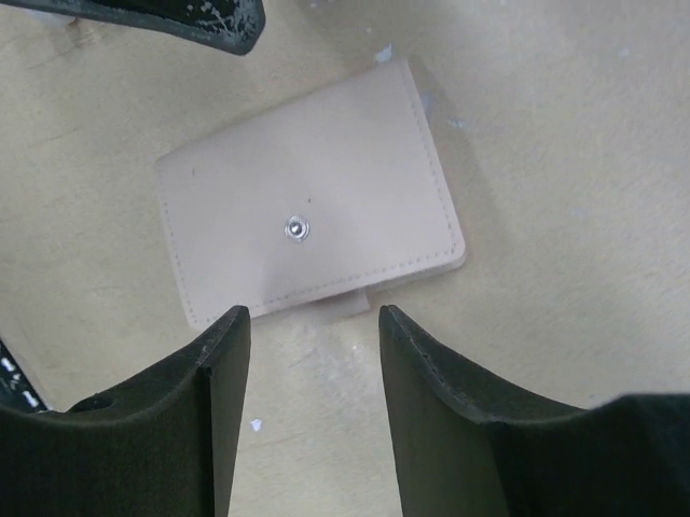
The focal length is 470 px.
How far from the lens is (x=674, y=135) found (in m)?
0.165

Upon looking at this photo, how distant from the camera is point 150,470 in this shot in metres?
0.060

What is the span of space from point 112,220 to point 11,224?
57mm

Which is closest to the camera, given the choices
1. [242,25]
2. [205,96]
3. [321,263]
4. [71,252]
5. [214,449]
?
[214,449]

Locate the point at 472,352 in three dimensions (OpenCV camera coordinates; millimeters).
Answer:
(50, 37, 187)

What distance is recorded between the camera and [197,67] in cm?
18.9

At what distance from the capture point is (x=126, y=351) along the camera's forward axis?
216 mm

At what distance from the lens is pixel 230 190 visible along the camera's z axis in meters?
0.176

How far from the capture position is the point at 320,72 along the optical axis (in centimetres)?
18.1

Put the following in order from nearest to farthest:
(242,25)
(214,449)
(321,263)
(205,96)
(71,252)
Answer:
(214,449)
(242,25)
(321,263)
(205,96)
(71,252)

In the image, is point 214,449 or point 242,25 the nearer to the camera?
point 214,449

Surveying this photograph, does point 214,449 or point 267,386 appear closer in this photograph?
point 214,449

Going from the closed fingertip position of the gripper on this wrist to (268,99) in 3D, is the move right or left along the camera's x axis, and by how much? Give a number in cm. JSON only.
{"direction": "left", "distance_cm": 2.0}

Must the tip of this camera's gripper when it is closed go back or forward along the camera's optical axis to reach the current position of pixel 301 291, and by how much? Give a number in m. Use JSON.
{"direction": "forward", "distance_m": 0.022}

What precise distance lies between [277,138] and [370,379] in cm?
10.5

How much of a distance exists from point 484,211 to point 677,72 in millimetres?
76

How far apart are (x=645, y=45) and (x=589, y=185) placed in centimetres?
4.8

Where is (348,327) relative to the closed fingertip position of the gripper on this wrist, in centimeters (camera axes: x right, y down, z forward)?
(1.2, 1.1, 4.6)

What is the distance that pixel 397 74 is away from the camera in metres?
0.170

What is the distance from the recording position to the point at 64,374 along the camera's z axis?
8.81 inches

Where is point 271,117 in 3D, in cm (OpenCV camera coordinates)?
(-2.8, -5.3, 17.6)

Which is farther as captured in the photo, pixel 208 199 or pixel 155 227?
pixel 155 227

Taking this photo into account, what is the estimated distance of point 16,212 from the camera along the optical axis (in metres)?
0.215

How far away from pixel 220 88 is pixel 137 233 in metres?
0.074

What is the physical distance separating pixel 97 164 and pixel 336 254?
0.397 feet

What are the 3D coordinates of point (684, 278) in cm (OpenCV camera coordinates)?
(12.0, 0.7, 17.1)

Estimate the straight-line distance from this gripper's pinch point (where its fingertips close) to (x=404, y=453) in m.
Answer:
0.055
